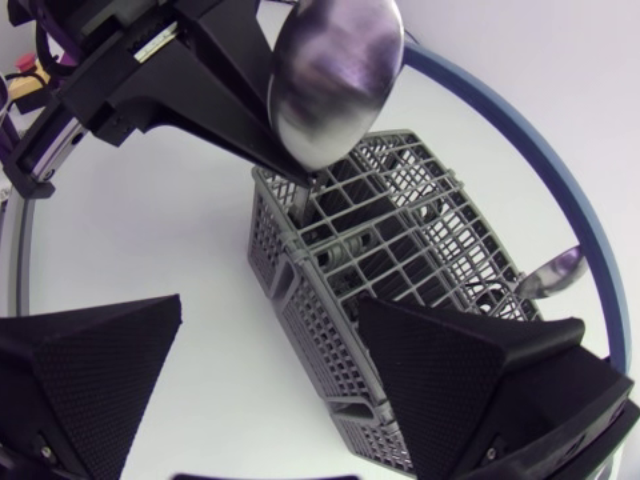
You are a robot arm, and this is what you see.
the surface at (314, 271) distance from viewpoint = 161 millimetres.
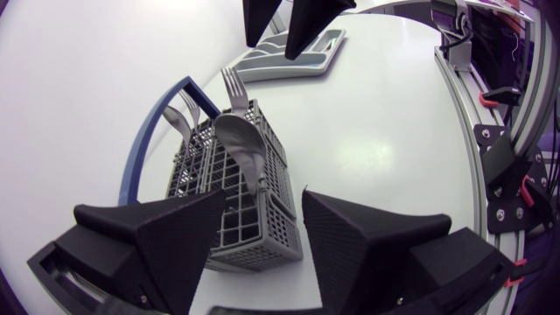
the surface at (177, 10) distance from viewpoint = 685 millimetres.
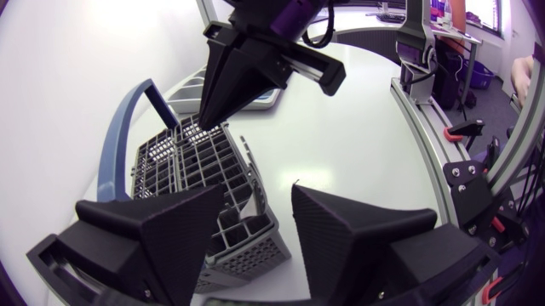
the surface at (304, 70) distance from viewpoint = 136 millimetres.
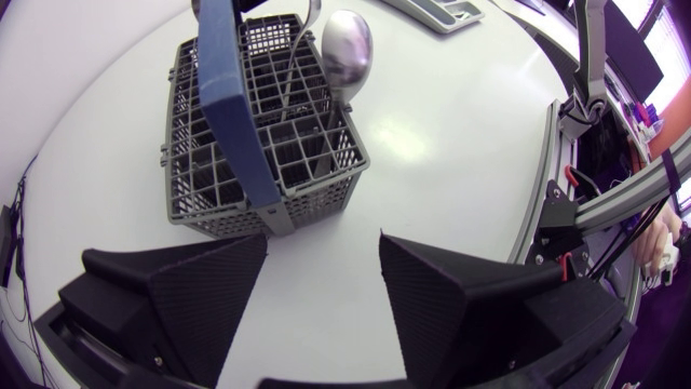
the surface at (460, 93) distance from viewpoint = 374 millimetres.
